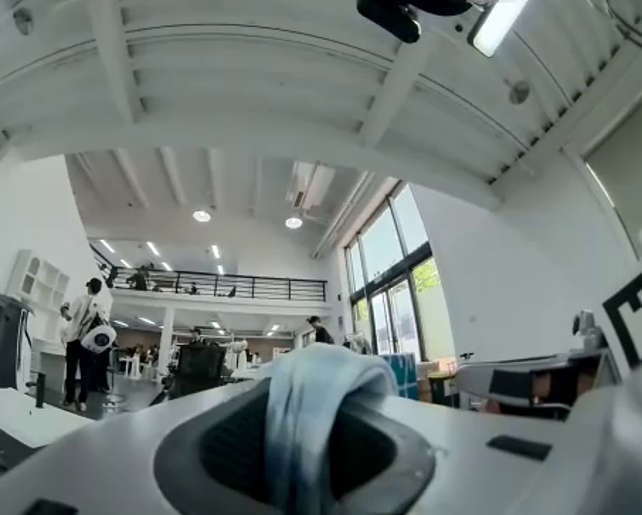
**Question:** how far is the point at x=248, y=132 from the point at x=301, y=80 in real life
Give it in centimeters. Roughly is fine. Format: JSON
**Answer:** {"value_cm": 56}

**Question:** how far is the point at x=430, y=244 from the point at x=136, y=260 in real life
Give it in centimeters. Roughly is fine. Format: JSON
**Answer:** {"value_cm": 923}

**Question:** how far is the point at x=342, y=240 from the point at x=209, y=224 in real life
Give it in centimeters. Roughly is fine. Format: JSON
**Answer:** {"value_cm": 473}

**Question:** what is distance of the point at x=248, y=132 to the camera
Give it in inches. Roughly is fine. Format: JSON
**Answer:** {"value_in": 57}

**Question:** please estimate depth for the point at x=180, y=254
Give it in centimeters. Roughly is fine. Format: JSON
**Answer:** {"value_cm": 672}

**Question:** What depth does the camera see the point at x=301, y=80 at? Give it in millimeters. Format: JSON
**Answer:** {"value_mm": 1353}

